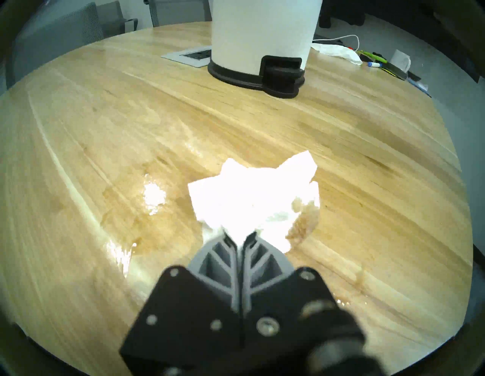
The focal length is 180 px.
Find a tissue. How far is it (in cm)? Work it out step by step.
Pixel: (275, 203)
Edges: (194, 211), (319, 199)
Apparent size = sqrt((319 - 194)^2 + (211 - 199)^2) = 126 px
Physical size: about 8.5 cm
Distance from the camera = focal length * physical size / apparent size = 180 * 8.5 / 126 = 12.1 cm
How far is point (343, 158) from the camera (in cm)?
19.0
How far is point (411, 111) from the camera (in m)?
0.34
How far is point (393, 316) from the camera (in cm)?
9.4
